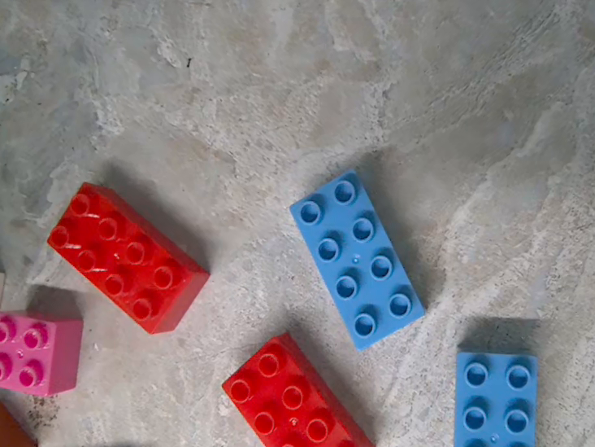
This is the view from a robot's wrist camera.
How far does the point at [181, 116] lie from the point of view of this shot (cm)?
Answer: Approx. 26.4 cm.
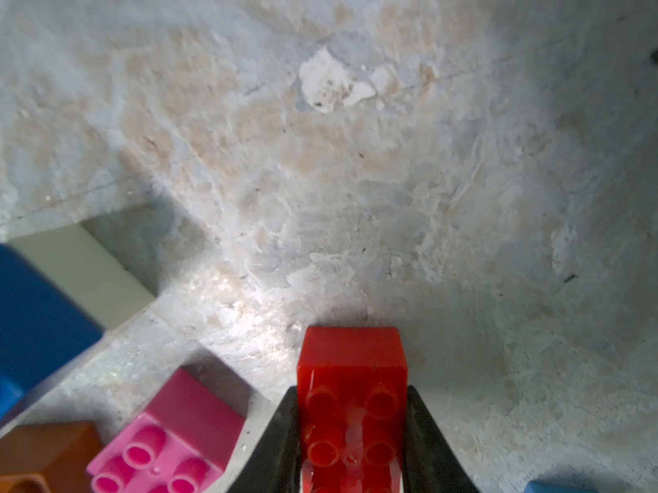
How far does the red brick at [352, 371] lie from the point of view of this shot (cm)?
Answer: Approx. 7.5 cm.
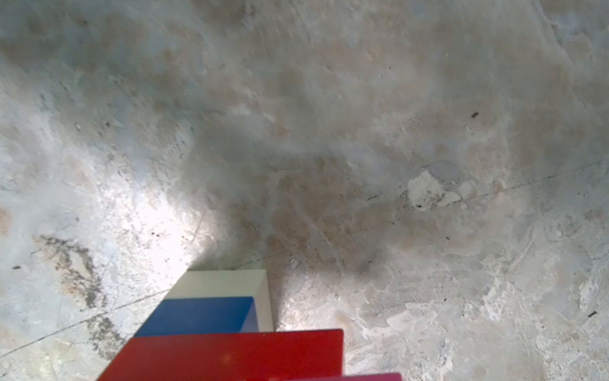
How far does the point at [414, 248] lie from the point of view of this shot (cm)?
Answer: Approx. 13.8 cm.
